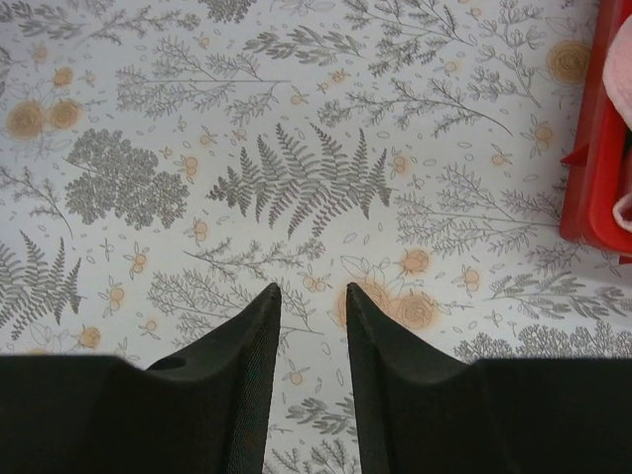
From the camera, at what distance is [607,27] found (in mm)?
292

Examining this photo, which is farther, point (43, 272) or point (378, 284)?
point (43, 272)

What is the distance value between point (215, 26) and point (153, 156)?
13.6cm

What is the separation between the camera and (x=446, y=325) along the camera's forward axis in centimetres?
30.1

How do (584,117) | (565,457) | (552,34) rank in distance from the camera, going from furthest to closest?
(552,34), (584,117), (565,457)

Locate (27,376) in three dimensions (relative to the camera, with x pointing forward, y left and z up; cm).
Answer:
(3.3, 2.5, -1.2)

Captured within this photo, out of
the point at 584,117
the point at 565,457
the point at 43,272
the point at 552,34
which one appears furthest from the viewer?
the point at 43,272

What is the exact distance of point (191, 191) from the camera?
1.127ft

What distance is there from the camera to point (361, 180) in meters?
0.33

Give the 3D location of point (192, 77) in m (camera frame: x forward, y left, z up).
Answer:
(0.359, 0.113, 0.147)

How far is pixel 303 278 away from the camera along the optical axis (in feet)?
1.05

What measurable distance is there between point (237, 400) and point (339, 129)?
0.964 feet

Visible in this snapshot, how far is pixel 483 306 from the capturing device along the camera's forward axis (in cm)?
30.0

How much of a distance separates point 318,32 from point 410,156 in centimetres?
14.2

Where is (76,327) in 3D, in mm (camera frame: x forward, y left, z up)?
(339, 210, -80)

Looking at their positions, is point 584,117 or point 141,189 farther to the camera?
point 141,189

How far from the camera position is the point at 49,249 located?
0.35 metres

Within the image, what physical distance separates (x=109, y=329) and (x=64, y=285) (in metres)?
0.06

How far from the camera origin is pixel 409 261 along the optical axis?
1.023 ft

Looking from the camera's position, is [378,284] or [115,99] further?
[115,99]

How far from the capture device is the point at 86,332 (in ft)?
1.10

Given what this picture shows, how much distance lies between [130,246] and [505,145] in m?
0.33
